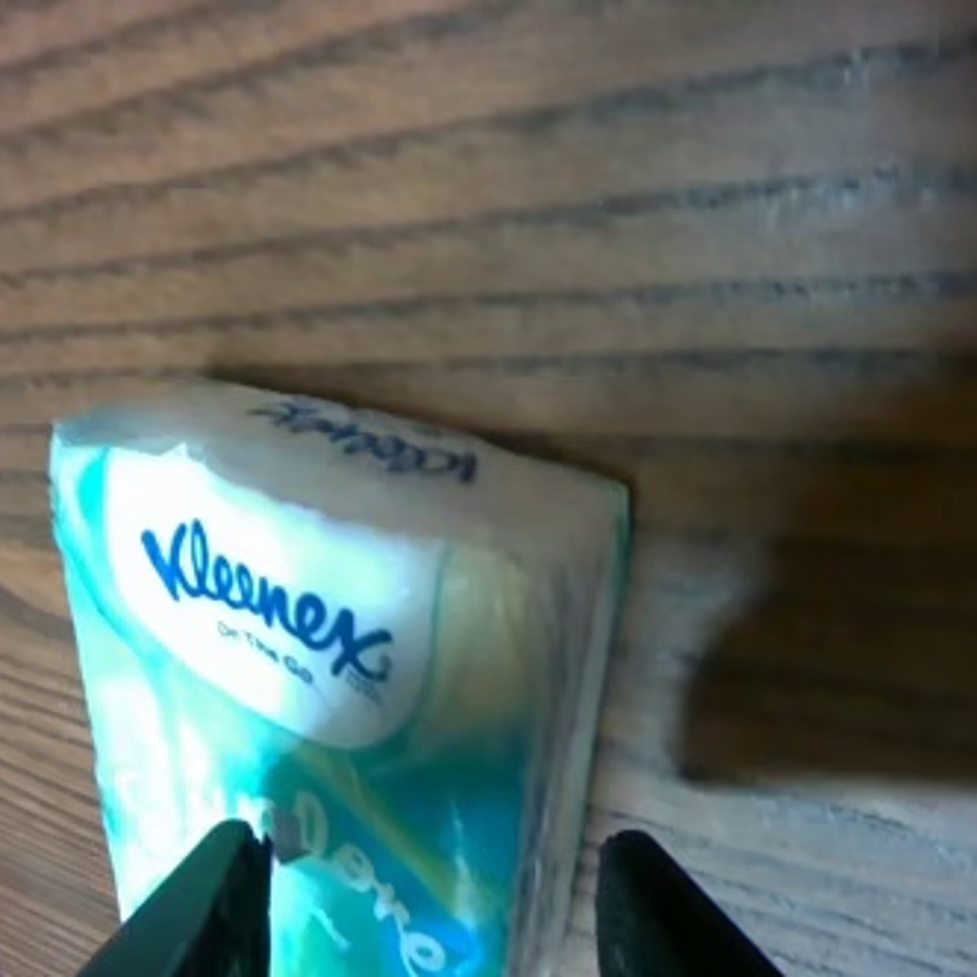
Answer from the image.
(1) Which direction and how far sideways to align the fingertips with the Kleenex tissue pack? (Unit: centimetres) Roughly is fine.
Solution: Left by 1 centimetre.
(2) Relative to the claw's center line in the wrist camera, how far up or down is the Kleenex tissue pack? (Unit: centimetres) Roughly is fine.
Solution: Up by 3 centimetres.
